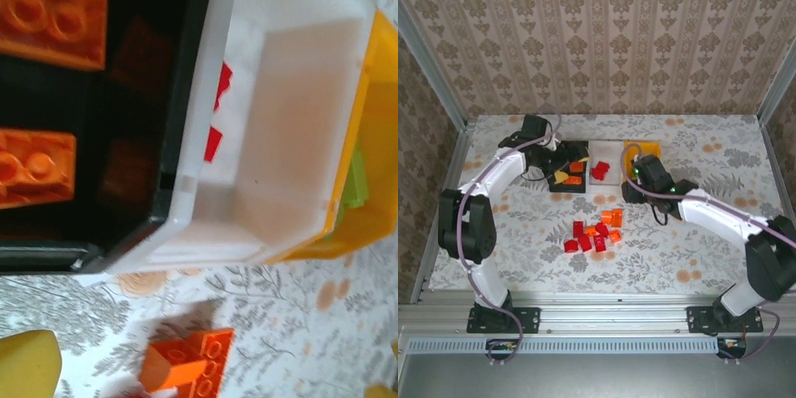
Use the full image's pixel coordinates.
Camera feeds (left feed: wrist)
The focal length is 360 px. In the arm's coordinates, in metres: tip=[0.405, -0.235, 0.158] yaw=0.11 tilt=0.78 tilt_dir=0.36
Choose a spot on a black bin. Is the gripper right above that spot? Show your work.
Black bin: at (21, 258)
Where the gripper would land: (86, 251)
Gap right in the picture ≈ -0.025 m
Gap up in the picture ≈ 0.003 m
Picture right, in the arm's axes = (cos(yaw), sin(yaw)) = (cos(0.11), sin(0.11)) = (0.994, 0.110)
Picture up, in the arm's axes = (-sin(yaw), cos(yaw)) = (-0.110, 0.994)
Move = gap right · picture right + gap up · picture up = -0.025 · (0.994, 0.110) + 0.003 · (-0.110, 0.994) = (-0.025, 0.000) m
Target = tip + move = (0.405, -0.235) + (-0.025, 0.000) = (0.380, -0.235) m
Distance to move = √((-0.025)² + 0.000²) = 0.025 m
Lined up (within 0.02 m)? 0.025 ≥ 0.02, so no
